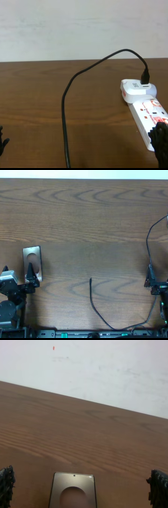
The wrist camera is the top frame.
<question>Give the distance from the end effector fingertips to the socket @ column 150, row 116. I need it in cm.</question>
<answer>About 25.4 centimeters.</answer>
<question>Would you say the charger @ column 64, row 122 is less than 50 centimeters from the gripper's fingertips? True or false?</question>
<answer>True.</answer>
